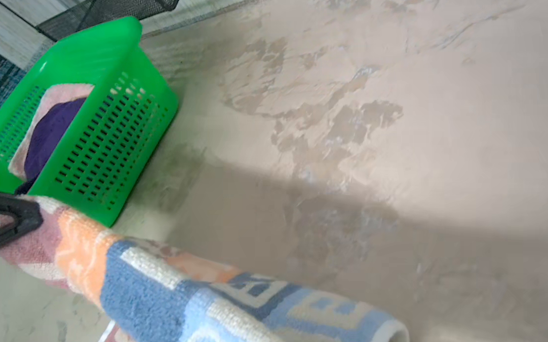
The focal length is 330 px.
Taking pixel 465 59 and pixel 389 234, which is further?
pixel 465 59

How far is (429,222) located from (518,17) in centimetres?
15.9

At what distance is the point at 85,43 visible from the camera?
53.0 cm

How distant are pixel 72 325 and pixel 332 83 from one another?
0.360m

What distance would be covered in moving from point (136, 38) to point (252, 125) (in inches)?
6.03

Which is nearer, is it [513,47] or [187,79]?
[513,47]

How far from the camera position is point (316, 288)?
221mm

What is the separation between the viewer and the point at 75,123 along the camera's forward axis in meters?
0.350

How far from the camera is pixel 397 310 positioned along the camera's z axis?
18.3 centimetres

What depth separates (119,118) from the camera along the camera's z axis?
394mm

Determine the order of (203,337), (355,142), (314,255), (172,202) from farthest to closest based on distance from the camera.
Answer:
(172,202) → (355,142) → (314,255) → (203,337)

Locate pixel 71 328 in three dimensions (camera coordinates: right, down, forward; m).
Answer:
(-0.213, 0.159, 0.371)

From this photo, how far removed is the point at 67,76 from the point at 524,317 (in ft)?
2.360

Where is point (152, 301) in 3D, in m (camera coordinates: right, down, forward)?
(-0.056, 0.058, 0.161)

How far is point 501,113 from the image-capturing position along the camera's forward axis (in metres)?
0.203

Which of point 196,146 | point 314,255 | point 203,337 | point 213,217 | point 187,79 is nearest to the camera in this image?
point 203,337

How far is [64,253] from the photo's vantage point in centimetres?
22.3

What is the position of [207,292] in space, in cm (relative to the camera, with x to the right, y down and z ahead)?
(-2.8, 5.0, 14.4)

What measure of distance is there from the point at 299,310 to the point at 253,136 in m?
0.209

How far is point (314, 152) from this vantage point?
28.5 cm

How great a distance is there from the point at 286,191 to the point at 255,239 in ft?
0.148

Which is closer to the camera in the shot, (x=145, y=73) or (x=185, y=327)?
(x=185, y=327)

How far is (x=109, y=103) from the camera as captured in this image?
384 mm
